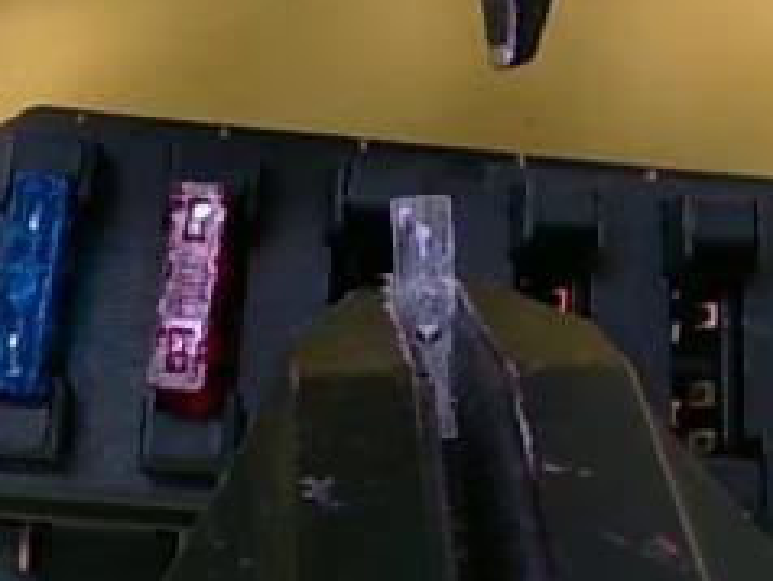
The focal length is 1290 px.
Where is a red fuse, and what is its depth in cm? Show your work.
Location: (193, 358)
Endpoints: (182, 413), (213, 182)
Size in the image = √((213 - 182)² + (413 - 182)²) = 233 px
True size ≈ 2.3 cm
Depth = focal length · true size / size in the image = 1290 · 2.3 / 233 = 12.7 cm
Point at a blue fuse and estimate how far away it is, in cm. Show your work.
Location: (27, 326)
Endpoints: (16, 398), (45, 176)
Size in the image = √((45 - 16)² + (398 - 176)²) = 224 px
True size ≈ 2.2 cm
Depth = focal length · true size / size in the image = 1290 · 2.2 / 224 = 12.7 cm
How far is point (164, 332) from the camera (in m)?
0.122
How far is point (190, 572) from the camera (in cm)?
6.8
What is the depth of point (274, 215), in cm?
13.0
